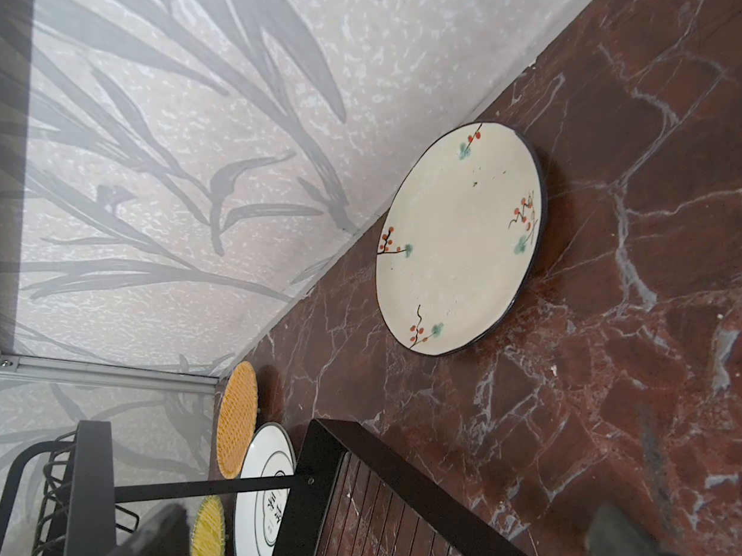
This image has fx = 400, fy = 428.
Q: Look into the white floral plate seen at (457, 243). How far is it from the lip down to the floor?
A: About 1.3 cm
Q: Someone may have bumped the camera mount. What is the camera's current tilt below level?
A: About 33°
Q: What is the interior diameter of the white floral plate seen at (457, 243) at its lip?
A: About 18.0 cm
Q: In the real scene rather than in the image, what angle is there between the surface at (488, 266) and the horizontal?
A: About 5°
